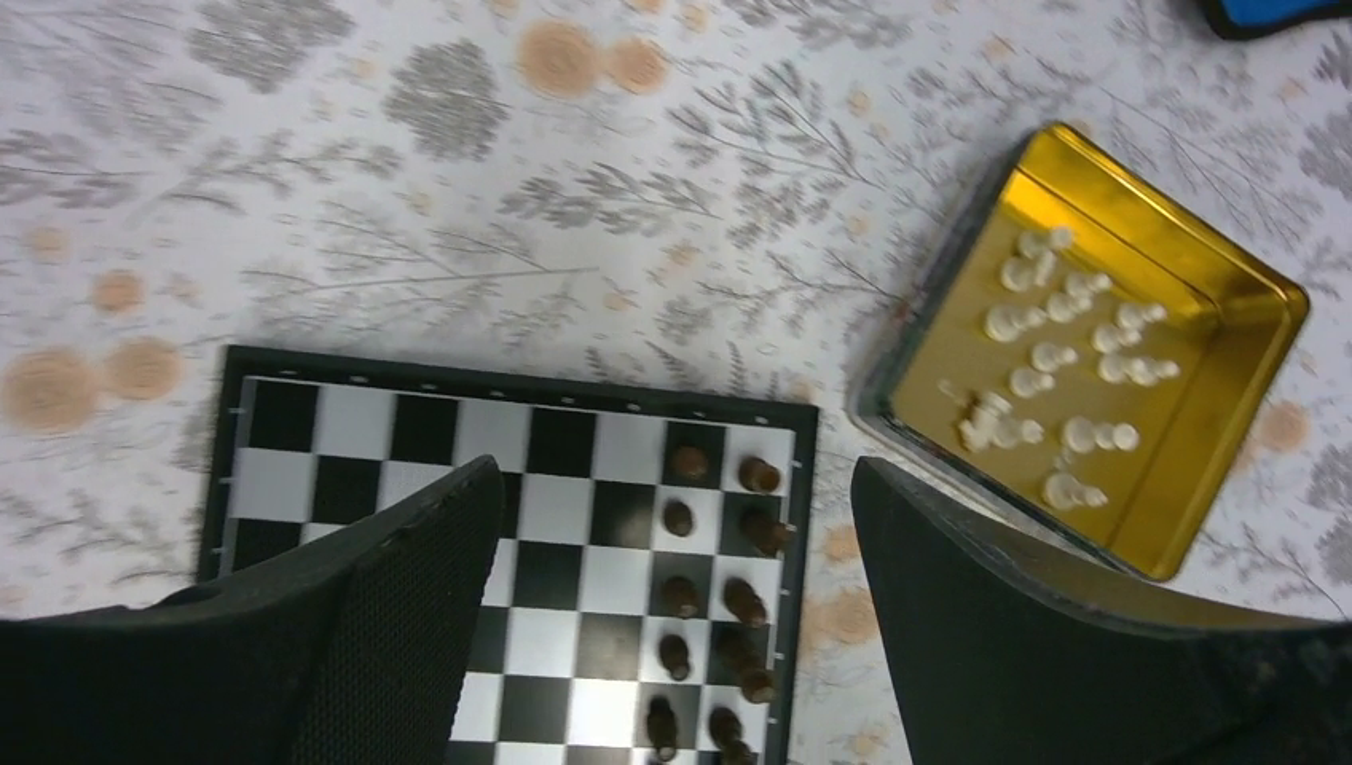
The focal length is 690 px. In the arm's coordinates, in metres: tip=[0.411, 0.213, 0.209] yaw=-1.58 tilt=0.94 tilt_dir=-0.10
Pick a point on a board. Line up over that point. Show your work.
Board: at (345, 431)
Where the gripper would land: (637, 451)
Error right in the image ≈ -0.135 m
Error up in the image ≈ 0.011 m
Image right, in the arm's axes = (cos(yaw), sin(yaw)) = (cos(-1.58), sin(-1.58)) = (-0.009, -1.000)
Image up, in the arm's axes = (-sin(yaw), cos(yaw)) = (1.000, -0.009)
Move = error right · image right + error up · image up = -0.135 · (-0.009, -1.000) + 0.011 · (1.000, -0.009) = (0.012, 0.135) m
Goal = tip + move = (0.411, 0.213) + (0.012, 0.135) = (0.423, 0.348) m
Distance to move = √(0.012² + 0.135²) = 0.136 m
Lined up to begin with (within 0.02 m)? 0.136 ≥ 0.02, so no
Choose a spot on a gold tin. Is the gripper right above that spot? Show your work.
Gold tin: at (1175, 266)
Where the gripper would land: (637, 451)
Error right in the image ≈ 0.295 m
Error up in the image ≈ 0.100 m
Image right, in the arm's axes = (cos(yaw), sin(yaw)) = (cos(-1.58), sin(-1.58)) = (-0.009, -1.000)
Image up, in the arm's axes = (-sin(yaw), cos(yaw)) = (1.000, -0.009)
Move = error right · image right + error up · image up = 0.295 · (-0.009, -1.000) + 0.100 · (1.000, -0.009) = (0.097, -0.296) m
Goal = tip + move = (0.411, 0.213) + (0.097, -0.296) = (0.508, -0.083) m
Distance to move = √(0.097² + (-0.296)²) = 0.311 m
Lined up (within 0.02 m)? 0.311 ≥ 0.02, so no
